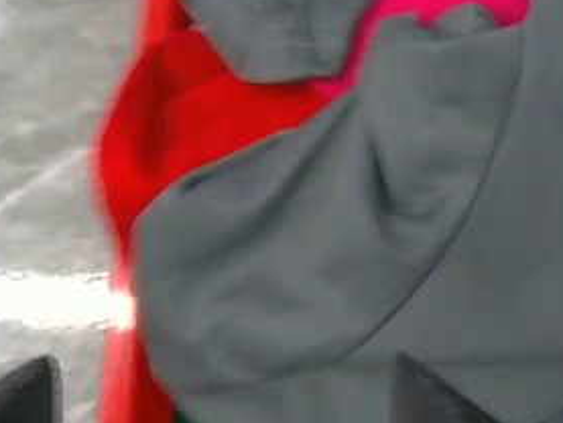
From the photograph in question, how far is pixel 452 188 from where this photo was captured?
236 mm

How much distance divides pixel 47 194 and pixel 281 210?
185mm

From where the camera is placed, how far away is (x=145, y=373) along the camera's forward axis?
11.90 inches

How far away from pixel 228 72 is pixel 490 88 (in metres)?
0.098

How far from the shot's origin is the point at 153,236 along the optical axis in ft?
0.820

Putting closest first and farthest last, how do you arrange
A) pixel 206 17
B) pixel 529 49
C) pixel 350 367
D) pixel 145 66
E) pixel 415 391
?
1. pixel 415 391
2. pixel 529 49
3. pixel 350 367
4. pixel 145 66
5. pixel 206 17

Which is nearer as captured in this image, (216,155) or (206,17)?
(216,155)

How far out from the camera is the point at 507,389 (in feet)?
0.809

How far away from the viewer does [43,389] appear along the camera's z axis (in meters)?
0.128

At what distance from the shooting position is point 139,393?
298 mm

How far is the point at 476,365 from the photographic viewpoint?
9.66 inches

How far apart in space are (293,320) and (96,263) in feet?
0.542

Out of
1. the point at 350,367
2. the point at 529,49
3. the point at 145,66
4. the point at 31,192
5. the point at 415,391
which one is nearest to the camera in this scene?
the point at 415,391

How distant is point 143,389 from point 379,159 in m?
0.130

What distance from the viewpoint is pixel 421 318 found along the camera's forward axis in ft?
0.787

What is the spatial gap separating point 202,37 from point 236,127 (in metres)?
0.049

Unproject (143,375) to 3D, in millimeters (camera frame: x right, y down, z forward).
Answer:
(-53, 63, 302)

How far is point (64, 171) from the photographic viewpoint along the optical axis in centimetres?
39.5

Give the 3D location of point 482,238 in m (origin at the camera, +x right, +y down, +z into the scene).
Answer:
(0.058, 0.008, 0.235)

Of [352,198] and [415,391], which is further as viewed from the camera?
[352,198]

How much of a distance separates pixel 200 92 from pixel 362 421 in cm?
12.6

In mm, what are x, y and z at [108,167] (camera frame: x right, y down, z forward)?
(-54, -13, 249)

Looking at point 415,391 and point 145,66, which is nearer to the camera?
point 415,391
